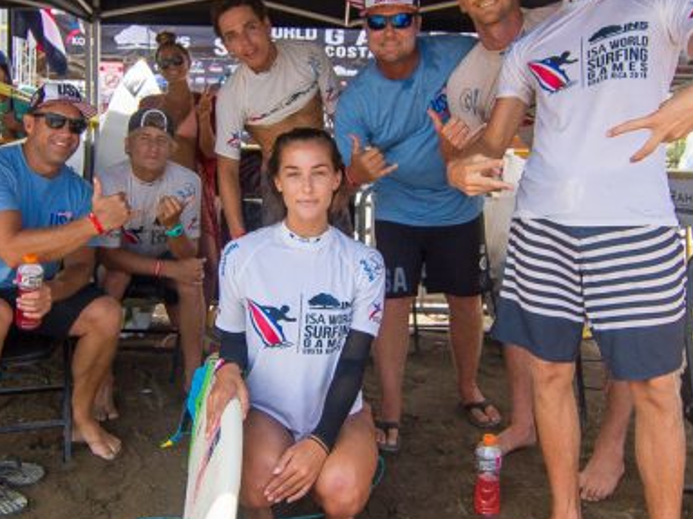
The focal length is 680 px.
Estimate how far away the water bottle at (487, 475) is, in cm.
251.6
